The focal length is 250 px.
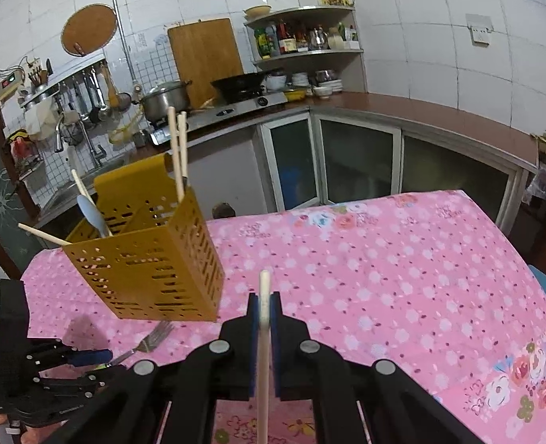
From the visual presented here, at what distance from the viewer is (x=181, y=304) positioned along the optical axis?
0.235 meters

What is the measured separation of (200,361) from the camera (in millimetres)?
64

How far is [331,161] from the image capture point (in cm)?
130.7

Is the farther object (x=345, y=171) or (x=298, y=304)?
(x=345, y=171)

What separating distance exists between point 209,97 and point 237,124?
0.564 m

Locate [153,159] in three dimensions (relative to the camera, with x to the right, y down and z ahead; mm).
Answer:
(-124, -67, 229)

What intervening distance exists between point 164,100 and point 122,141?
0.459 meters

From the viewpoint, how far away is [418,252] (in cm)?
27.6

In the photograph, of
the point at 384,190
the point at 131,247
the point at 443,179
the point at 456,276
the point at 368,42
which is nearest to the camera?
the point at 131,247

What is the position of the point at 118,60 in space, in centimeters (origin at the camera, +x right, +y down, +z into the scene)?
(-89.3, -98.1, 100.4)

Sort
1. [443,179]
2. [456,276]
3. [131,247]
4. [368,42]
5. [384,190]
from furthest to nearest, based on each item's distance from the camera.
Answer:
[368,42]
[384,190]
[443,179]
[456,276]
[131,247]

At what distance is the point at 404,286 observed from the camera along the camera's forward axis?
239 millimetres

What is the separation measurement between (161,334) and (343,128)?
1133mm

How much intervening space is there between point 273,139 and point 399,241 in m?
0.997

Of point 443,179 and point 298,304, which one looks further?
point 443,179

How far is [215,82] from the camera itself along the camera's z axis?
1151 millimetres

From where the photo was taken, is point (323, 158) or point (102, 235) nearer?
point (102, 235)

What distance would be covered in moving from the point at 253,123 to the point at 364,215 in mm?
890

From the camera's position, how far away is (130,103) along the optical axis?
3.838 feet

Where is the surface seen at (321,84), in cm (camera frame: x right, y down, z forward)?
(34.0, -94.5, 147.8)

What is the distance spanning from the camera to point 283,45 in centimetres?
129.7

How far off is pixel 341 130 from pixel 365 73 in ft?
2.194

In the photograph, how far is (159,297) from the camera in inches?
9.02
